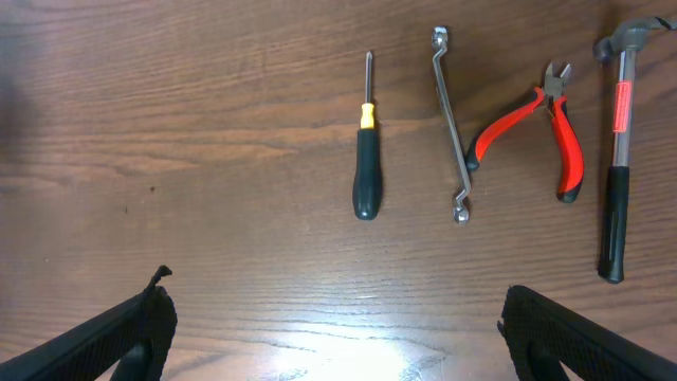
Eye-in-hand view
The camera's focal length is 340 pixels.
Q1. Which is closest to the pincers, the black-handled screwdriver at (367, 159) or the hammer at (616, 159)? Format: JSON
A1. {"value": "black-handled screwdriver"}

Q2. The steel wrench at (452, 127), left of the hand or right of it? Format: JSON
A2. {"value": "right"}

Q3. what's the forward distance to the steel wrench at (452, 127) from the fingertips along the approach axis
Answer in cm. Format: JSON
A3. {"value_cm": 20.5}

